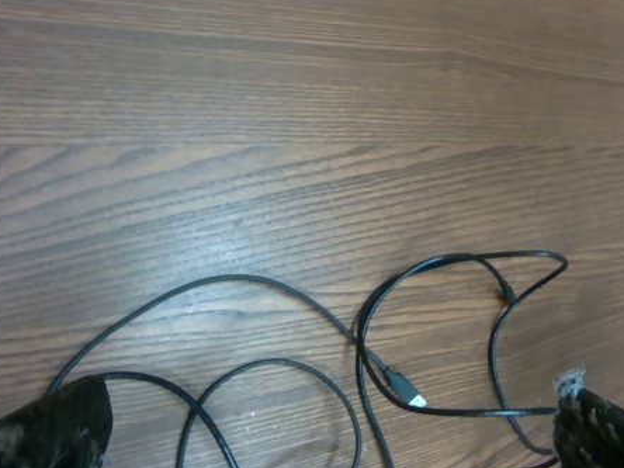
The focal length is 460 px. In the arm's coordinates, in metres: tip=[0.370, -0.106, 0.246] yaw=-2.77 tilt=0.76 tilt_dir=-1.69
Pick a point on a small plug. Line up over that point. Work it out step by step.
Small plug: at (405, 391)
Spot straight below the gripper: (188, 353)
Offset right in the image ≈ 0.175 m
Offset up in the image ≈ -0.031 m
Image right, in the arm's axes = (cos(yaw), sin(yaw)) = (cos(-2.77), sin(-2.77)) = (-0.932, -0.363)
Image up, in the arm's axes = (-sin(yaw), cos(yaw)) = (0.363, -0.932)
Move = offset right * image right + offset up * image up = 0.175 * (-0.932, -0.363) + (-0.031) * (0.363, -0.932) = (-0.174, -0.035) m
Target = tip + move = (0.370, -0.106) + (-0.174, -0.035) = (0.196, -0.141) m
Distance to move = sqrt((-0.174)^2 + (-0.035)^2) = 0.177 m
Lined up to begin with (within 0.02 m)? 0.177 >= 0.02, so no
